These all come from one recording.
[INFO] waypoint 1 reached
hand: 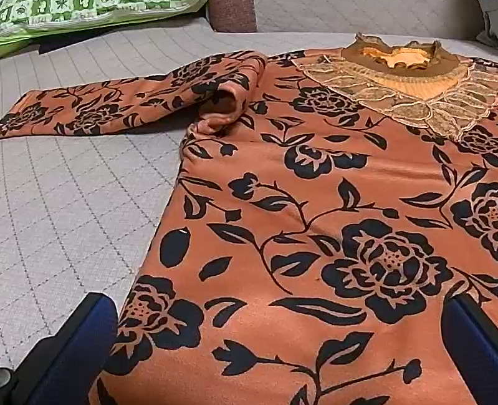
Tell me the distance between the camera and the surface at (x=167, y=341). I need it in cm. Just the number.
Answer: 18.4
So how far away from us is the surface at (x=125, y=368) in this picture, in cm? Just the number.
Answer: 17.3
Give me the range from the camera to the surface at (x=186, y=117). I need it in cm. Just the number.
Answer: 38.5
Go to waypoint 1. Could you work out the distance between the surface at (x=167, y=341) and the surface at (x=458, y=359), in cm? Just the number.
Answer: 13.9
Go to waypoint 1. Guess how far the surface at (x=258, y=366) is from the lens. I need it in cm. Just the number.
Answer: 17.3
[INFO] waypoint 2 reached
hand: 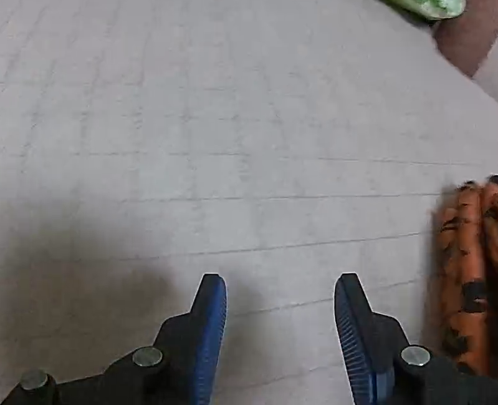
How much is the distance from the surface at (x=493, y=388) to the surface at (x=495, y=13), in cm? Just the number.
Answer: 62.6
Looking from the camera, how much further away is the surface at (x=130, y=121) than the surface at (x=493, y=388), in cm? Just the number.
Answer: 17.8
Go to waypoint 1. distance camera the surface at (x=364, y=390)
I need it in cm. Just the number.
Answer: 15.9
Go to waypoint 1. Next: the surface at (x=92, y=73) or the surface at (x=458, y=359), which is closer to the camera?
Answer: surface at (x=458, y=359)
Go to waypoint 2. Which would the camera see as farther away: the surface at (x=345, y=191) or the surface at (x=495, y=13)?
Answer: surface at (x=495, y=13)
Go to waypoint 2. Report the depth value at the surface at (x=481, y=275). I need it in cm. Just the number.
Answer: 21.1
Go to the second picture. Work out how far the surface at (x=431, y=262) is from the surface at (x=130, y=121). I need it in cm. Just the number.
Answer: 23.1
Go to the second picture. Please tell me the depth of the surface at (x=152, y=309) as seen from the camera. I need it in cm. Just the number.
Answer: 17.0
